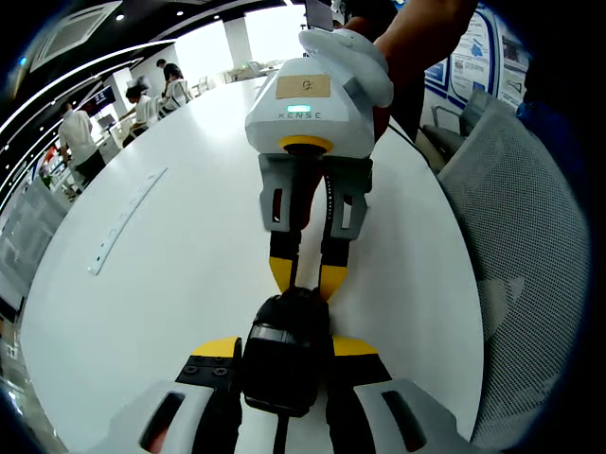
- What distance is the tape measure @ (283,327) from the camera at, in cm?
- That's 9.3 centimetres.
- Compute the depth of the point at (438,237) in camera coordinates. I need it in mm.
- Its depth is about 211 millimetres.
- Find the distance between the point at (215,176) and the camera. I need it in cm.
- It's about 33.4 centimetres away.
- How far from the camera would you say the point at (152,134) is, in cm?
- Its depth is about 65.9 centimetres.
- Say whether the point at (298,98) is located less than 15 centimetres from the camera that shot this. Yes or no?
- yes
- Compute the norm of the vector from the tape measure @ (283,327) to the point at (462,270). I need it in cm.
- Around 22.9 centimetres.
